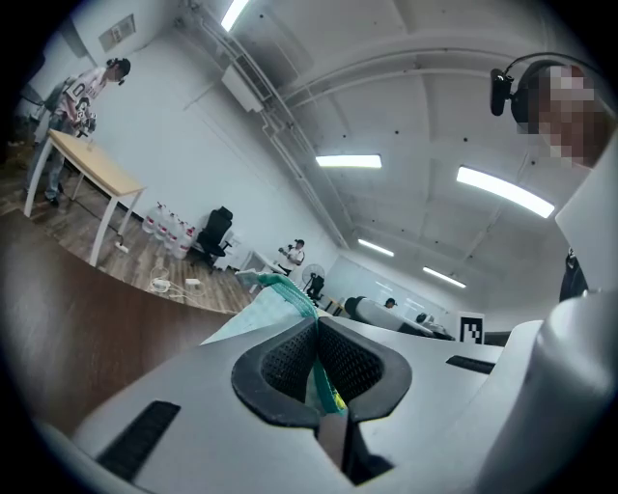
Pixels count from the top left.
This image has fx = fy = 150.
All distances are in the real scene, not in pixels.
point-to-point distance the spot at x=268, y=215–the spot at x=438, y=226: 4.32 m.
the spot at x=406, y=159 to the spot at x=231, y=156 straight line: 3.36 m.
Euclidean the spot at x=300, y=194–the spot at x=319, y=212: 0.88 m.
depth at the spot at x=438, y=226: 3.01 m.
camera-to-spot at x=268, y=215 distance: 3.53 m.
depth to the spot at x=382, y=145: 2.24 m.
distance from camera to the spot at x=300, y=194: 3.99 m.
